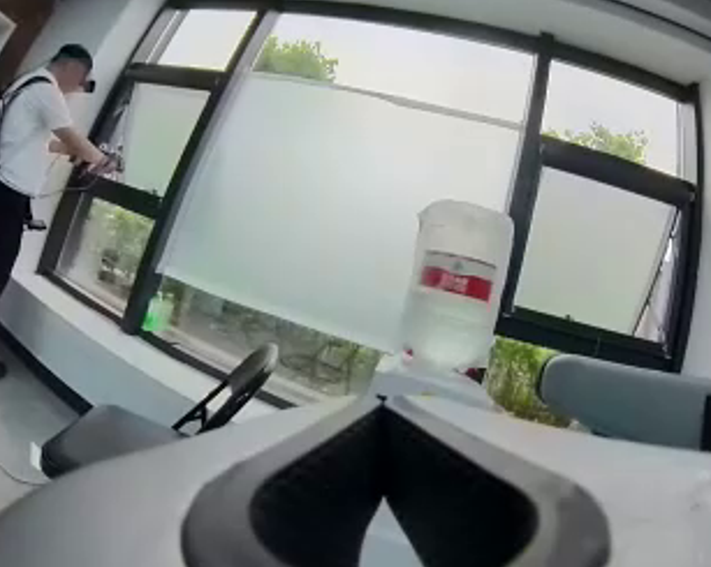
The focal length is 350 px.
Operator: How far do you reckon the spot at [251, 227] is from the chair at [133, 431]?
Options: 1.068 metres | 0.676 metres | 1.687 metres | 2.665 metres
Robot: 1.068 metres
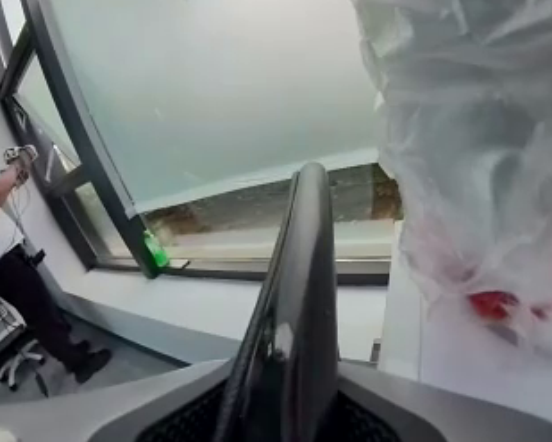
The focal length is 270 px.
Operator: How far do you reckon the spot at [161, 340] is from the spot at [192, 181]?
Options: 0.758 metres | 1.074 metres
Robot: 0.758 metres
